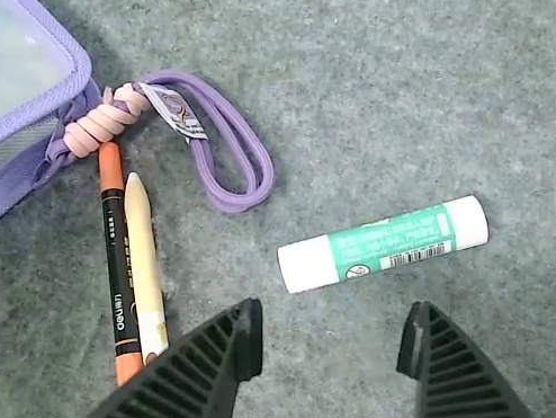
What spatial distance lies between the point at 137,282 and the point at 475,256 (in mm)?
144

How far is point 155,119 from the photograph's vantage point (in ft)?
0.860

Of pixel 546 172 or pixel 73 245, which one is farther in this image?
pixel 73 245

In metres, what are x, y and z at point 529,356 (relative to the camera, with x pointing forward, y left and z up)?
(0.190, -0.097, -0.057)

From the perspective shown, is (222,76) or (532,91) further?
(222,76)

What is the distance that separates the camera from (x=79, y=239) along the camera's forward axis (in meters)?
0.244

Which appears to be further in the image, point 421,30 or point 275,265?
point 421,30

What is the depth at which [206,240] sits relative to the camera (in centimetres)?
23.2

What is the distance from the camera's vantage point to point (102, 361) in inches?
8.69

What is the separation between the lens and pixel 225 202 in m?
0.234

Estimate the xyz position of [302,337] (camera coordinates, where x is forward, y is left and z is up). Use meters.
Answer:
(0.209, -0.010, -0.053)

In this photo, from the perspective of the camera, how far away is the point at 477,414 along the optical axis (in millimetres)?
88

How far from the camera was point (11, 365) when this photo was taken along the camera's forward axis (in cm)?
22.8

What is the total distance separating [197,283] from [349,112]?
4.22 inches

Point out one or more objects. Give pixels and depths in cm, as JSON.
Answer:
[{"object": "green glue stick", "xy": [385, 245], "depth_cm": 19.8}]

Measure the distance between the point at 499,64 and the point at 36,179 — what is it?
228mm

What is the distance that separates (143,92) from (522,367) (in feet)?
0.677

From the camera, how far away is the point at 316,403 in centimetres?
19.8
